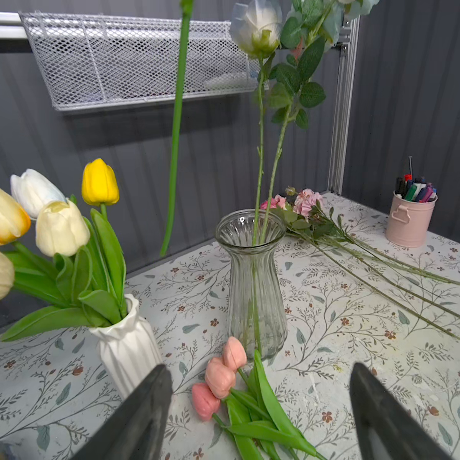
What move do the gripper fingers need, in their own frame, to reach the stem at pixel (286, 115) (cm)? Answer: Right by 4.1 cm, up by 5.8 cm, forward by 32.4 cm.
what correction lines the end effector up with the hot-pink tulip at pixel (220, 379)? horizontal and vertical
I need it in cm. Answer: Left by 4.8 cm, down by 22.5 cm.
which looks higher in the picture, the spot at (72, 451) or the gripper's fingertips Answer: The gripper's fingertips.
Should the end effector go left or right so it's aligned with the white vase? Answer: Left.
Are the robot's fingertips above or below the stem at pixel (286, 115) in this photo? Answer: Below.
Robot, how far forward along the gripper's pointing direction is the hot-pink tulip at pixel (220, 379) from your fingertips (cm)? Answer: 15.4 cm.
